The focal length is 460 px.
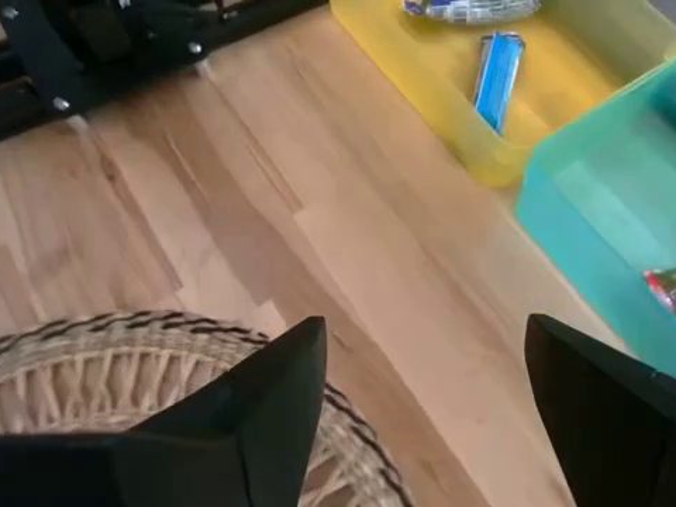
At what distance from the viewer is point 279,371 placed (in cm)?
7.6

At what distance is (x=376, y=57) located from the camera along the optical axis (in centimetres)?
38.9

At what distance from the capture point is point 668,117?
360 millimetres

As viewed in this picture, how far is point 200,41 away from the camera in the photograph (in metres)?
0.383

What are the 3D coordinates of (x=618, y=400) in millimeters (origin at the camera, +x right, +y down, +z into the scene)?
(43, 22, 65)

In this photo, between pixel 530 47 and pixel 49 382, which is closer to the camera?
pixel 49 382

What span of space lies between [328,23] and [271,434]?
0.422 metres

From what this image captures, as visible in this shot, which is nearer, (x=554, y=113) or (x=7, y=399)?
(x=7, y=399)

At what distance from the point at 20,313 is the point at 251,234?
157mm

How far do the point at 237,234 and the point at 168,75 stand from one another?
0.162 meters

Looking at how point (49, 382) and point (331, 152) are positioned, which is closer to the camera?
point (49, 382)

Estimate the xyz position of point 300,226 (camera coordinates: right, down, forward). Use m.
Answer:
(-0.026, -0.020, 0.341)

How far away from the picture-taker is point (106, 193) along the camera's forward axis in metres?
0.355

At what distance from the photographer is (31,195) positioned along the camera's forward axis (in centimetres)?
35.6

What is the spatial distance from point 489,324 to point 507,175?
0.112 metres

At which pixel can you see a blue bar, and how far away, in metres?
[496, 79], 0.364 metres

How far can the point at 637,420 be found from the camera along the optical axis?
61 millimetres

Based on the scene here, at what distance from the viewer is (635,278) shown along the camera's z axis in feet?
0.838
